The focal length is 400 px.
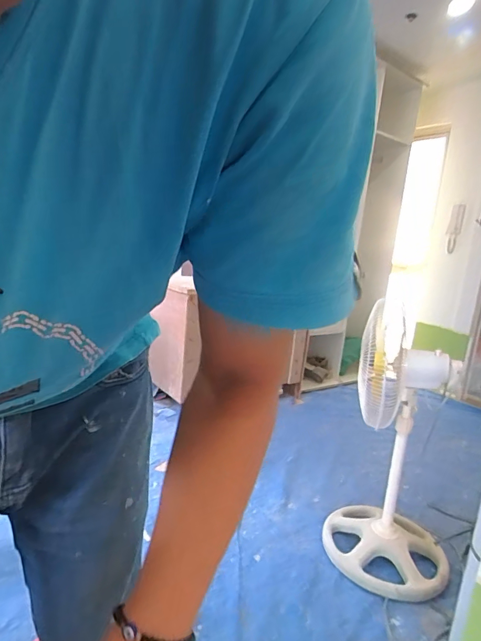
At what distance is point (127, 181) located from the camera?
0.666 ft

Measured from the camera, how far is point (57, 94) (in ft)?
0.565

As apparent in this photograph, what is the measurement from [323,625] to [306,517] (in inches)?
17.81

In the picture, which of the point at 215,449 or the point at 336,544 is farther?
the point at 336,544

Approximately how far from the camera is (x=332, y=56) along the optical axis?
0.590 ft

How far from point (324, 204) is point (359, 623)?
1.313 m

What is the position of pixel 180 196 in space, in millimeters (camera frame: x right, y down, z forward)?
(-32, -66, 210)

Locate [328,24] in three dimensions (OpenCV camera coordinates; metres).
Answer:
(0.038, -0.130, 0.174)

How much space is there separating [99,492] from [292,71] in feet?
1.536

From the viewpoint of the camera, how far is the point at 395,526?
1.393 meters

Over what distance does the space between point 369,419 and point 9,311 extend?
1.218 metres

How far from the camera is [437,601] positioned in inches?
46.51

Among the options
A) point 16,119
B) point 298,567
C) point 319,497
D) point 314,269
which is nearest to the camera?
point 16,119

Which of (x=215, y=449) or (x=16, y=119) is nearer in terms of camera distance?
(x=16, y=119)

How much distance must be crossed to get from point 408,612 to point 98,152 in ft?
4.766

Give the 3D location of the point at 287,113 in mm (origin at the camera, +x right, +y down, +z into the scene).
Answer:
(22, -97, 186)

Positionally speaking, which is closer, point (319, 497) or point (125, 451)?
point (125, 451)

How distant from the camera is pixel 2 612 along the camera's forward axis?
3.418 ft

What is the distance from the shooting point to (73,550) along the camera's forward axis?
460 millimetres

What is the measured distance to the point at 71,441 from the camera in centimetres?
44.6

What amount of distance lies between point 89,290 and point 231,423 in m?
0.156

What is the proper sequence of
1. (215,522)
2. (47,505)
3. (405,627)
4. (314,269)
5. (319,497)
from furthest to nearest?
(319,497)
(405,627)
(47,505)
(215,522)
(314,269)

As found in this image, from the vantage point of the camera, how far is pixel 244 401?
326mm
